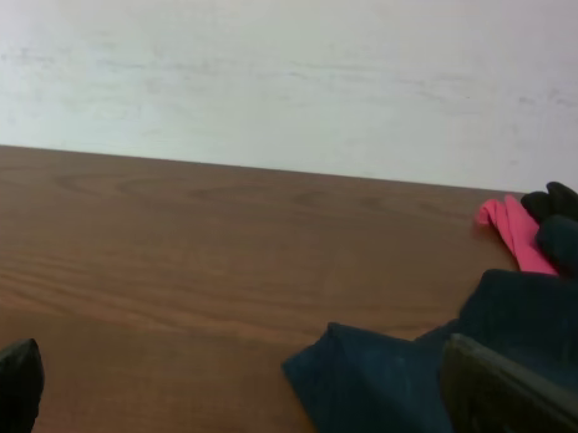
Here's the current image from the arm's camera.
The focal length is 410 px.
The tool-frame vertical offset from the gripper line to the navy cloth at <396, 380> comes out to 0.133 m down.
Horizontally, the navy cloth at <396, 380> is offset from the gripper to the right.
